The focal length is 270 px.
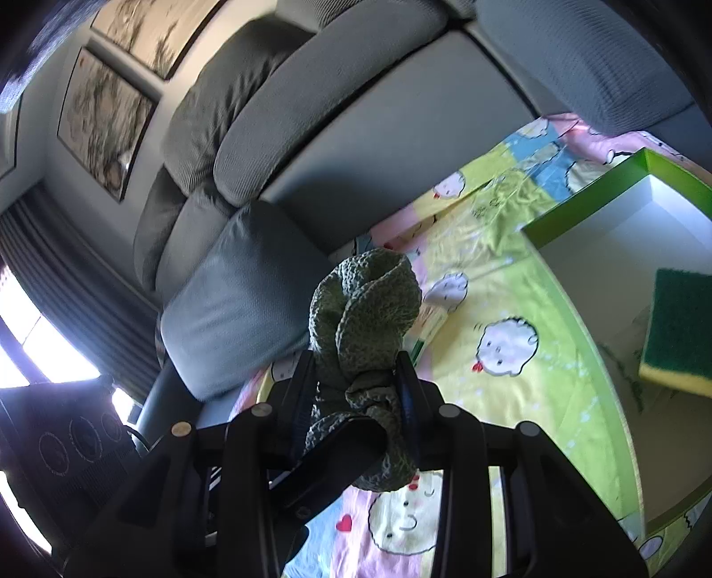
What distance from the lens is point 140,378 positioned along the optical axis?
3.646 ft

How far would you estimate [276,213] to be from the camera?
578 millimetres

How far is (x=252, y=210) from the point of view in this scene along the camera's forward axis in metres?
0.555

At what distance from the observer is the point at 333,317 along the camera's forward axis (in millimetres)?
107

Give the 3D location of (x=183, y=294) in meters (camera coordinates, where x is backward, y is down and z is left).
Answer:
(-0.693, 0.014, 0.512)

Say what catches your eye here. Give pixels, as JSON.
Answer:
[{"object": "green box", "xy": [596, 205]}]

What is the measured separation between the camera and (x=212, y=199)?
2.092 ft

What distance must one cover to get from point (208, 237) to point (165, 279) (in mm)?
388

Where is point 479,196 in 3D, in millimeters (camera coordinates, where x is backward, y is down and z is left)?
(-437, -169, -222)

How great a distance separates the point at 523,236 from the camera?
8.07 inches

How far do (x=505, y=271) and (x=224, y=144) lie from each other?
67.3 cm

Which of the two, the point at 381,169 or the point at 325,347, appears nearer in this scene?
the point at 325,347

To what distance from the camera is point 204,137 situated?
56.5 cm

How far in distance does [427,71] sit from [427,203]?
0.954ft

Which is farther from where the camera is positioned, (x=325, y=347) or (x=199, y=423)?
(x=199, y=423)

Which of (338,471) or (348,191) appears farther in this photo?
(348,191)

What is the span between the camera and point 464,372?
25.6 cm
